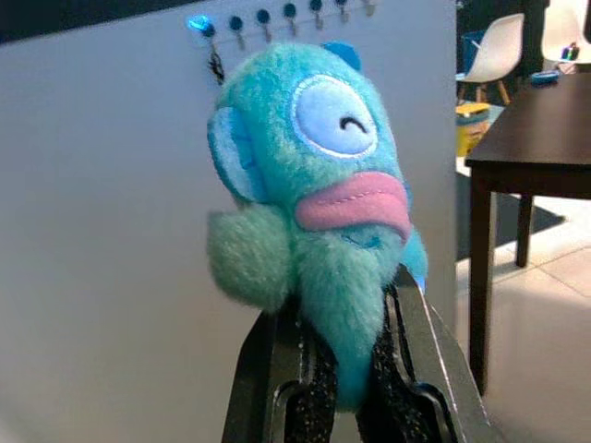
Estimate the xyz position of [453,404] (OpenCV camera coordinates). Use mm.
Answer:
(27, 31, 64)

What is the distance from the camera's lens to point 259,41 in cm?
45.5

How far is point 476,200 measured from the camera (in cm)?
69.7

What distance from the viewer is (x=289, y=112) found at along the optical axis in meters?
0.082

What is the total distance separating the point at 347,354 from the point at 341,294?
0.036ft

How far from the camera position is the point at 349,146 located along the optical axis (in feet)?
0.279

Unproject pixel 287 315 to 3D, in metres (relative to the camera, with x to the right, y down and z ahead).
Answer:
(-0.002, 0.018, 0.074)

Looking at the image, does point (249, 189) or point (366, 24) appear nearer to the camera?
point (249, 189)

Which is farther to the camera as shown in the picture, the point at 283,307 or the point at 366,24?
the point at 366,24

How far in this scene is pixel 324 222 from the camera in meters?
0.080

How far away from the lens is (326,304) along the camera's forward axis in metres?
0.071

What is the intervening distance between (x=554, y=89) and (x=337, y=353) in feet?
3.744

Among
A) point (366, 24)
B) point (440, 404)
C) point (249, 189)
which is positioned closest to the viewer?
point (440, 404)

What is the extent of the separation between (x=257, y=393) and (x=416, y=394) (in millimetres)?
28

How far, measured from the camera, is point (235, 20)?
440mm

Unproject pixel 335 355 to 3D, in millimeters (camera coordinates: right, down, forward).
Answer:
(7, 24, 68)

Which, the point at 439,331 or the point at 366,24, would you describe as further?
the point at 366,24

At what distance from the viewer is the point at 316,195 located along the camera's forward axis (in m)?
0.081

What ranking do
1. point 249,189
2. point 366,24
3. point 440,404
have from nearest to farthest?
point 440,404 → point 249,189 → point 366,24

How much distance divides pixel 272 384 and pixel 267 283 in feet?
0.071

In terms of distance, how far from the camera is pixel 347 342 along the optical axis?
7.0 cm

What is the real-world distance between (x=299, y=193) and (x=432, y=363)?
4.3cm

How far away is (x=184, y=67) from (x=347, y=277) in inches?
17.46
